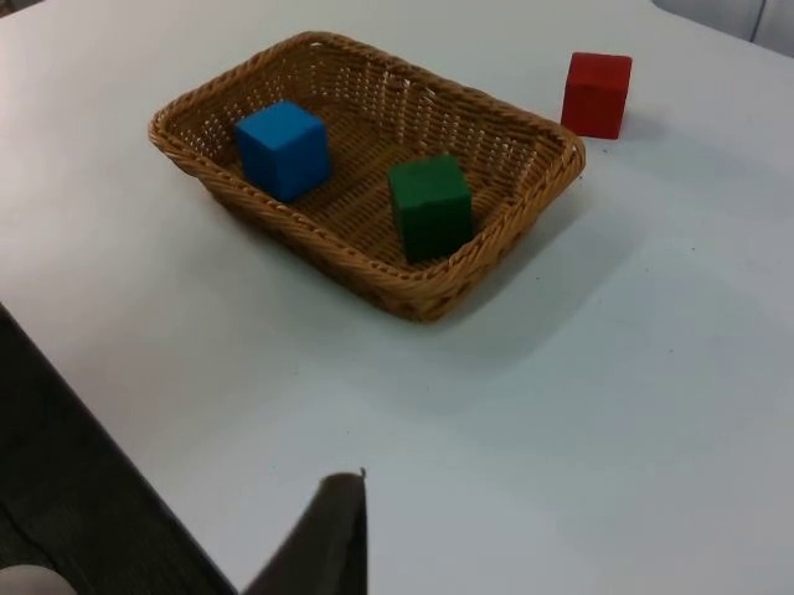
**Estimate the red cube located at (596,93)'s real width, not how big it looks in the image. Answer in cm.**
Approx. 4.9cm.

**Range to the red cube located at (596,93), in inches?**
Approx. 24.0in.

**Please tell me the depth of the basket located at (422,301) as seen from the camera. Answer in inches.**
Approx. 19.0in.

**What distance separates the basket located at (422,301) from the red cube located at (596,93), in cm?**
Approx. 25.6cm.

